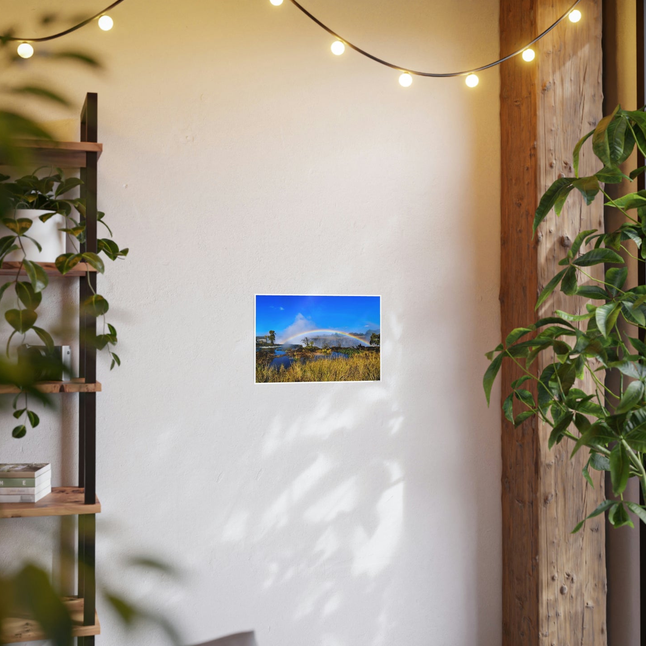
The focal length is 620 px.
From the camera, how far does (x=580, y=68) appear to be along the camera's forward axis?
9.88ft

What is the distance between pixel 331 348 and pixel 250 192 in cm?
84

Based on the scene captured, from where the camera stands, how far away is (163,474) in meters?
2.74

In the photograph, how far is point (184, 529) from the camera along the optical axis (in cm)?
275

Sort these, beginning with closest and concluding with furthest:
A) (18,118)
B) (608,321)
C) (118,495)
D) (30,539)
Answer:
1. (18,118)
2. (30,539)
3. (608,321)
4. (118,495)

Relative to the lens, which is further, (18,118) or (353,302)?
(353,302)

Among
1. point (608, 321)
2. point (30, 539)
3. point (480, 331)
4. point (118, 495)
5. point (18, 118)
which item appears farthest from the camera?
point (480, 331)

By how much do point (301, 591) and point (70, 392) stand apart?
1.47 metres

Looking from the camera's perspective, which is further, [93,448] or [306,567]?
[306,567]

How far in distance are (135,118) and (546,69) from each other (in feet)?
6.39

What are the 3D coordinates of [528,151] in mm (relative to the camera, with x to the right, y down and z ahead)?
(1001, -836, 2997)

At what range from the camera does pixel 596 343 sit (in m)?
2.12

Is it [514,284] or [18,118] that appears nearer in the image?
[18,118]

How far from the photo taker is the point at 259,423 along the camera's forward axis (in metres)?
2.88

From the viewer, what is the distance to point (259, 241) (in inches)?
115

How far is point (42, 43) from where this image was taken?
2.51 m

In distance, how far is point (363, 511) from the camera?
118 inches

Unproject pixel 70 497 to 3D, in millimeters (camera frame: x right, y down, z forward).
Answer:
(-988, 683, 2410)

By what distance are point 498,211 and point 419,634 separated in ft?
7.18

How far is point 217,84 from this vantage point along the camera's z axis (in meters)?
2.86

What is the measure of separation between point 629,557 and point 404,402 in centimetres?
128

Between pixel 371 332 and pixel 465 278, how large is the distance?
1.95 ft

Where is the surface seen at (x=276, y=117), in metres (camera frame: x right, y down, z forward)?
(-0.22, -0.98, 2.95)
